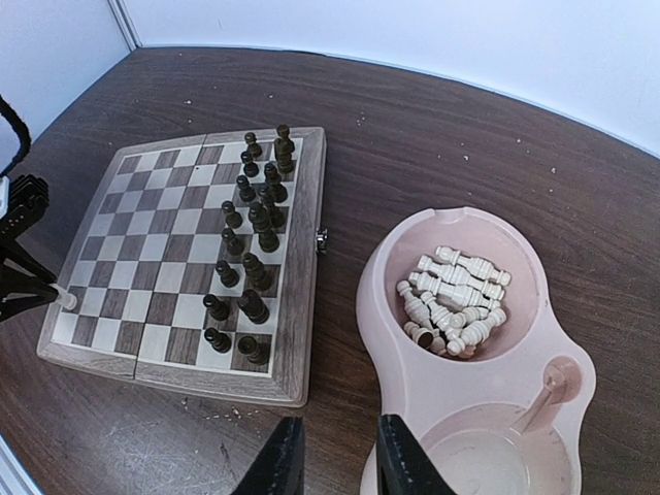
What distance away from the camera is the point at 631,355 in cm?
23.7

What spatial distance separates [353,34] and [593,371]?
1.804 feet

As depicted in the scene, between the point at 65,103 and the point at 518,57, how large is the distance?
86.6 centimetres

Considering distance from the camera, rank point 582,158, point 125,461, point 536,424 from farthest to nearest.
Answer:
point 582,158 > point 125,461 > point 536,424

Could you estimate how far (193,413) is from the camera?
0.826ft

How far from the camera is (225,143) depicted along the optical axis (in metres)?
0.38

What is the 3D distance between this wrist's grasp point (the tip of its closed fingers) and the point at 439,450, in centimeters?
17.1

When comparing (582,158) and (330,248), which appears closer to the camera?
(330,248)

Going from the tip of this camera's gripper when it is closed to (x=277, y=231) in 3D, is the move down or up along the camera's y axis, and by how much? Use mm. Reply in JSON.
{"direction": "up", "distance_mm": 66}

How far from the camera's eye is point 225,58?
0.55 metres

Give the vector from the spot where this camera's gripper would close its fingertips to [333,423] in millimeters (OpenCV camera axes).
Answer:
(-3, 81, 151)

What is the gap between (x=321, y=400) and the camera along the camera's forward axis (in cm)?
25.4

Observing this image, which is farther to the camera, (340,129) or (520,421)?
(340,129)

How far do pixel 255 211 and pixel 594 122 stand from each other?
20.01 inches

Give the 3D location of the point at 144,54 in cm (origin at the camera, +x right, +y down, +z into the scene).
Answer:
(-43.1, -43.2, 63.1)

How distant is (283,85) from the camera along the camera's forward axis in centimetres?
48.0

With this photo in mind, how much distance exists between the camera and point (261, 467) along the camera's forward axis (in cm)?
6.5

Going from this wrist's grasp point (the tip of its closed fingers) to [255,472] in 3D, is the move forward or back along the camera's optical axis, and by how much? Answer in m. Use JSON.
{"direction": "back", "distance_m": 0.029}

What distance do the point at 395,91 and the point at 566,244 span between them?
11.81 inches

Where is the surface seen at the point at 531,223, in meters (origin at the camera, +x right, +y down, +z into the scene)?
(0.203, -0.022, 0.322)

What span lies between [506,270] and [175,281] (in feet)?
0.95

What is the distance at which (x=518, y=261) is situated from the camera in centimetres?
25.9

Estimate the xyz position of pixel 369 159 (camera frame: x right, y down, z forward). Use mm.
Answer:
(39, -95, 381)

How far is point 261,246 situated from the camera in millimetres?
294

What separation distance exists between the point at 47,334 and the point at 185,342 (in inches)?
6.86

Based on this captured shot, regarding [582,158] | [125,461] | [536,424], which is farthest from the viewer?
[582,158]
